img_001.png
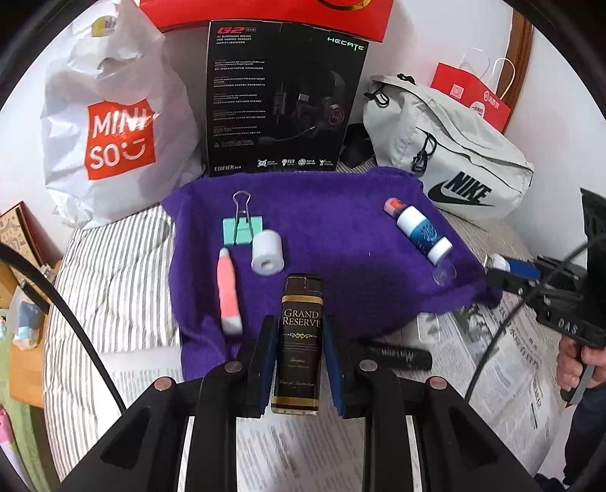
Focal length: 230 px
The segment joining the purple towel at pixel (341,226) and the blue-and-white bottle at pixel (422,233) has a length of 104 millimeters.
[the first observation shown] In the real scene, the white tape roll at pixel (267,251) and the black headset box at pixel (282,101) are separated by 209 millimeters, point to point.
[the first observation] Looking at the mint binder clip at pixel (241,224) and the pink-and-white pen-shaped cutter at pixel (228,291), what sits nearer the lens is the pink-and-white pen-shaped cutter.
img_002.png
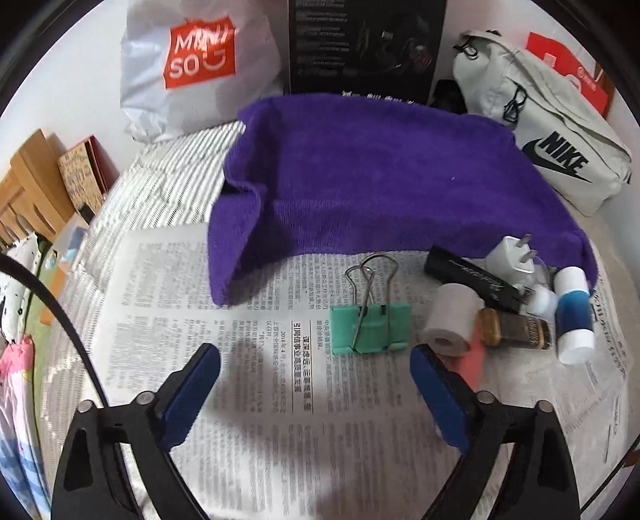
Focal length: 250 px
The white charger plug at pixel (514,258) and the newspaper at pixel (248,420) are 190 millimeters apart.
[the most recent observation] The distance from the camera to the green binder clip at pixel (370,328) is 120 millimeters.
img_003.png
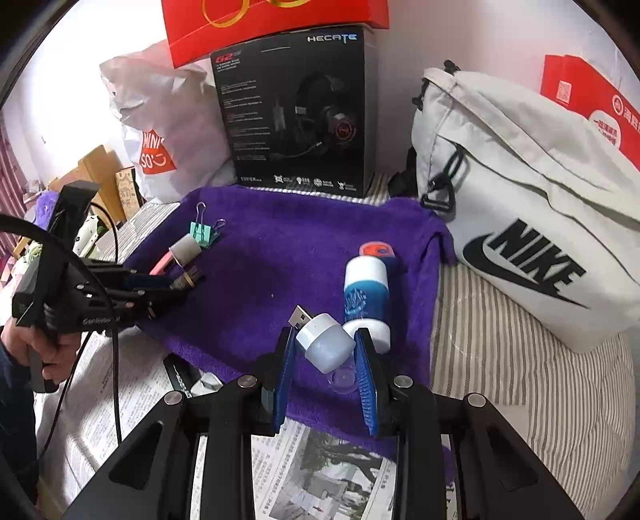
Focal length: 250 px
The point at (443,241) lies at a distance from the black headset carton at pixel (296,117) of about 229 millimeters.
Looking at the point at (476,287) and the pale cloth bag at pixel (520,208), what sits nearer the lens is the pale cloth bag at pixel (520,208).
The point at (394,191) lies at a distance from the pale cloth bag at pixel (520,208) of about 202 millimeters.
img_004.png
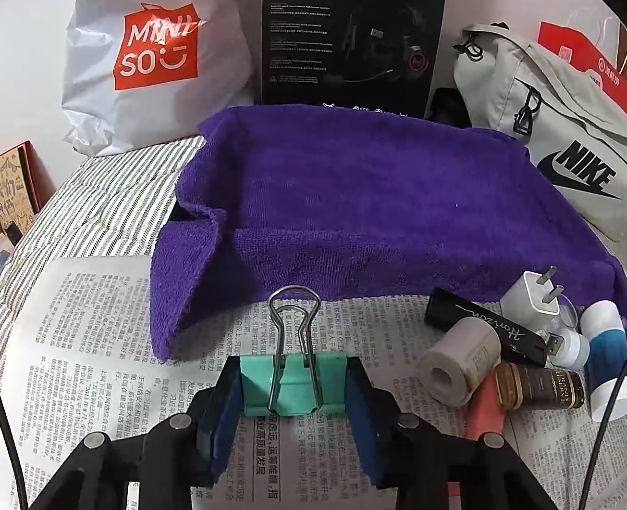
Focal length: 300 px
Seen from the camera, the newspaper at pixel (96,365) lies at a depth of 107 millimeters.
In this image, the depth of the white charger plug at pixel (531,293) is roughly 128 millimeters.
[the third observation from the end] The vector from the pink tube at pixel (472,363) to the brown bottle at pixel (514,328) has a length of 38 millimeters.
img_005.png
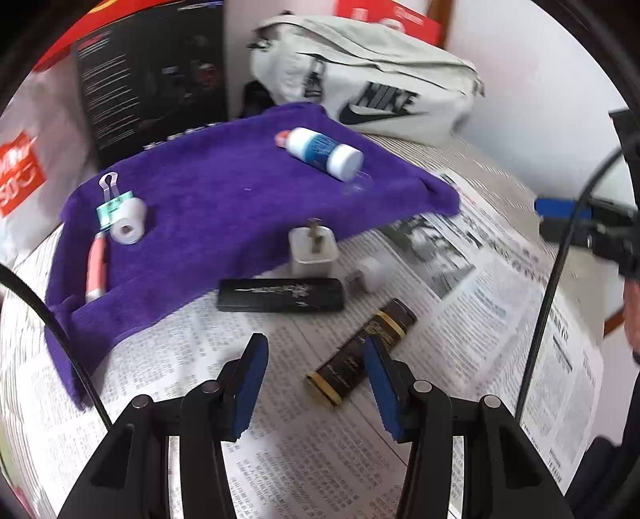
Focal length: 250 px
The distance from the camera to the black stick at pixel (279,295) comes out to 147 millimeters.
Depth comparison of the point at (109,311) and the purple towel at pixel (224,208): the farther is the purple towel at pixel (224,208).
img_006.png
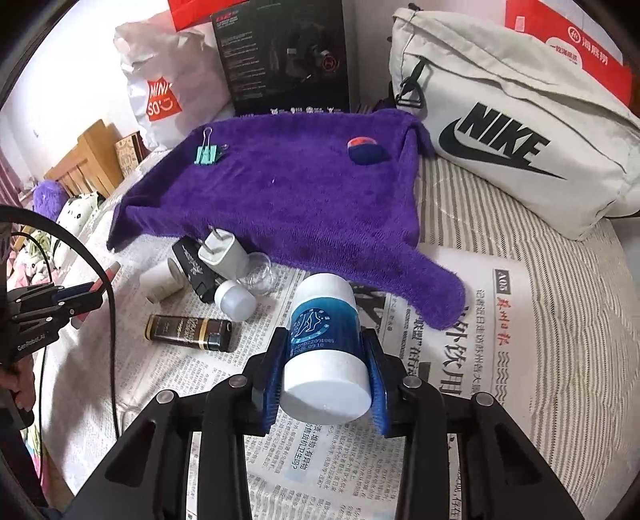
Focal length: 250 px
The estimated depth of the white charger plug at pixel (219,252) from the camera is 167 millimeters.
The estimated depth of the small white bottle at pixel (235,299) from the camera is 152 millimeters.
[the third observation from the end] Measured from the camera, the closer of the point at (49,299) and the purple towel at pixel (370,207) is the point at (49,299).
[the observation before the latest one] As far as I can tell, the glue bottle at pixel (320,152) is 217 millimeters from the camera.
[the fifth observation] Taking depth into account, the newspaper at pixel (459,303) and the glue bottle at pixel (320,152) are 185 millimeters apart.
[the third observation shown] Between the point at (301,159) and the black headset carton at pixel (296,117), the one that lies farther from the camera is the point at (301,159).
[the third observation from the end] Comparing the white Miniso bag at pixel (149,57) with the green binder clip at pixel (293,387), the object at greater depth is the white Miniso bag.
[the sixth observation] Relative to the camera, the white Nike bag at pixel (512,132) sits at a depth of 154 millimeters.
